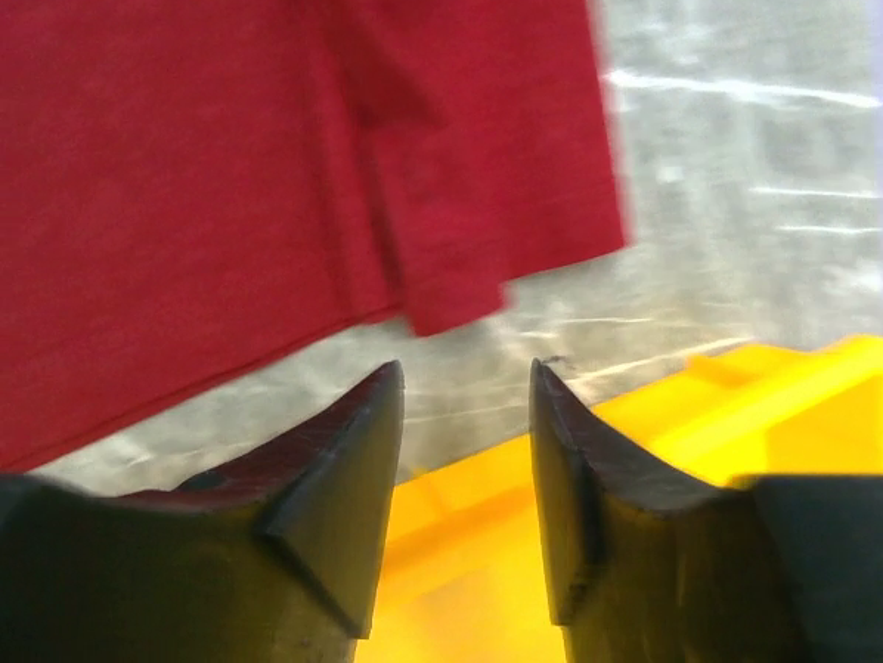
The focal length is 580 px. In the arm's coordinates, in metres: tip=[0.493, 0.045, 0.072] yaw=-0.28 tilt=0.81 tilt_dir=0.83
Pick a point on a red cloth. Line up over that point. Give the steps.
Red cloth: pixel (268, 152)
Where the gripper would land: (399, 333)
Gap right in the image ≈ -0.040 m
Gap up in the image ≈ 0.059 m
Image right, in the arm's axes = (cos(yaw), sin(yaw)) = (cos(-0.28), sin(-0.28)) = (0.961, -0.276)
Image up, in the arm's axes = (-sin(yaw), cos(yaw)) = (0.276, 0.961)
Move = gap right × image right + gap up × image up = -0.040 × (0.961, -0.276) + 0.059 × (0.276, 0.961) = (-0.022, 0.068) m
New position = tip + move = (0.493, 0.045) + (-0.022, 0.068) = (0.471, 0.113) m
Length of the move = √((-0.022)² + 0.068²) = 0.071 m
Lined up before moving (within 0.02 m)? 0.071 ≥ 0.02, so no
